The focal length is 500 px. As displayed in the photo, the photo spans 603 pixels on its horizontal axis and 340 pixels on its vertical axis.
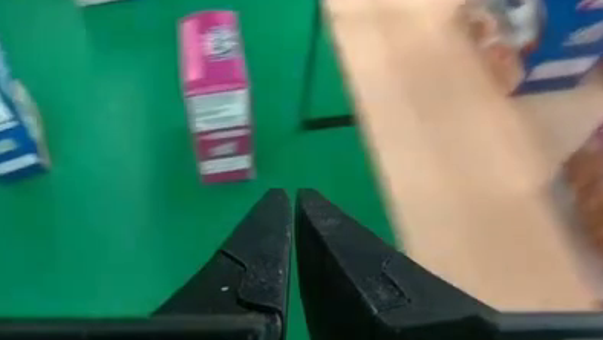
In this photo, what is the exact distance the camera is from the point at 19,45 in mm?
478

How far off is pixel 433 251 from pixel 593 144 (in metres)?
0.081

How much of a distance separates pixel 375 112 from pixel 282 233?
0.668 ft

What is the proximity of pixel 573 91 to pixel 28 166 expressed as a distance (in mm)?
390

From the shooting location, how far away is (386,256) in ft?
0.251

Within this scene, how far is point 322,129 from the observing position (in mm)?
453

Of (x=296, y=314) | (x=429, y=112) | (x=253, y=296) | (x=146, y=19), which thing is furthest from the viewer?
(x=146, y=19)

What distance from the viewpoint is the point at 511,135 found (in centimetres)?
27.8

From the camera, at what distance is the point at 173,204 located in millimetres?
400

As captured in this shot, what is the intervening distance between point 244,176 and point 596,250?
0.252m

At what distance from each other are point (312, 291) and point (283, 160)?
344mm

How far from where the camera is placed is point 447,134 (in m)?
0.274

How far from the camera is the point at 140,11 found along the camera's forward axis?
20.36 inches

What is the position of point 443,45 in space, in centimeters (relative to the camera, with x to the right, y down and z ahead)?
(8.6, -7.7, 30.9)

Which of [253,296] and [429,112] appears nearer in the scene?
[253,296]

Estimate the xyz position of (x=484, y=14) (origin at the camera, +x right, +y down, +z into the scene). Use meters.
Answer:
(0.107, -0.091, 0.296)

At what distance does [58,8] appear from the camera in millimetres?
512

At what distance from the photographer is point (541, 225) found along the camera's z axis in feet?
0.834

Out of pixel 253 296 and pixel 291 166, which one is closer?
pixel 253 296

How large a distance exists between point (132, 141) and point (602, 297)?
1.147 ft

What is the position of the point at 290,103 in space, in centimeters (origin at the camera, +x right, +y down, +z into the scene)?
(-1.2, -6.3, 46.6)

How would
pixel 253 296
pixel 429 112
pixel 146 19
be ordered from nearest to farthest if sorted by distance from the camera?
pixel 253 296 < pixel 429 112 < pixel 146 19

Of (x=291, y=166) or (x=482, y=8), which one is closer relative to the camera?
(x=482, y=8)
